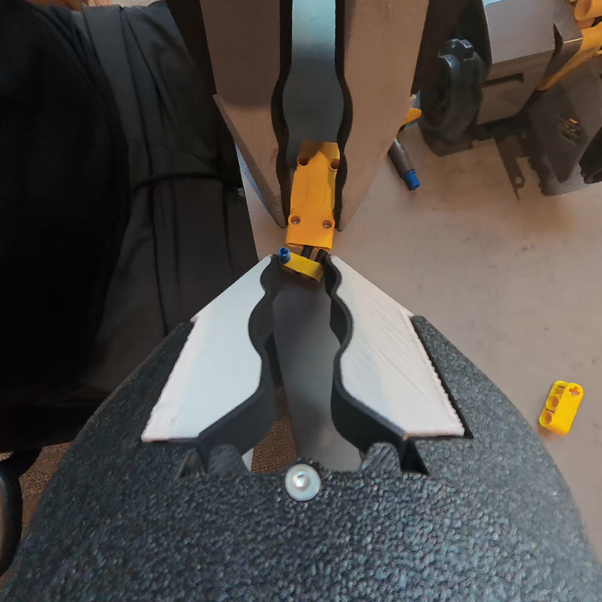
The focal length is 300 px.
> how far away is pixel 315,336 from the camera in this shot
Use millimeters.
Approx. 149mm
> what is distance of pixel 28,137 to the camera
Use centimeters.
Approx. 18.2cm
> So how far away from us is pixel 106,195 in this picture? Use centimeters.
Approx. 23.9cm
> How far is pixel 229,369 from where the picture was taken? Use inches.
Approx. 3.1in
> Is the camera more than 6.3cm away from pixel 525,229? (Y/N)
Y
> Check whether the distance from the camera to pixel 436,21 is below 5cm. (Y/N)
N
